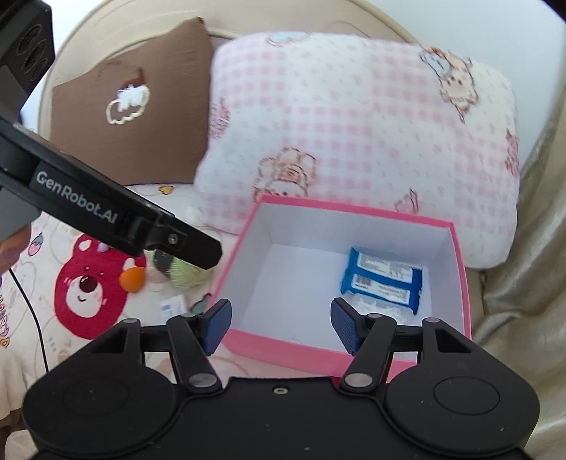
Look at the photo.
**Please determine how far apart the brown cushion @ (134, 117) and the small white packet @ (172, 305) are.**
Around 40cm

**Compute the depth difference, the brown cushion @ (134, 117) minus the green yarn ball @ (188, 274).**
Around 8cm

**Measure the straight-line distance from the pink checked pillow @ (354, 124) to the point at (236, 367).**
Around 40cm

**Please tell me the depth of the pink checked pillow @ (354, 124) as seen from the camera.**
Around 37cm

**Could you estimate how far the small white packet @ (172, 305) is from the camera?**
Around 37cm

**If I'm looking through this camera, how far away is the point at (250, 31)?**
Around 40cm

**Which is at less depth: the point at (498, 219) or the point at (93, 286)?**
The point at (498, 219)

